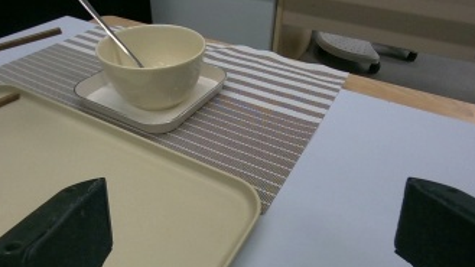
1. Would the cream bowl seen at (156, 87) survive a crop that discards the left half of the image?
no
2. Hit the cream bowl seen at (156, 87) sideways toward the farthest side edge of the frame. Which way is that, left or right?
right
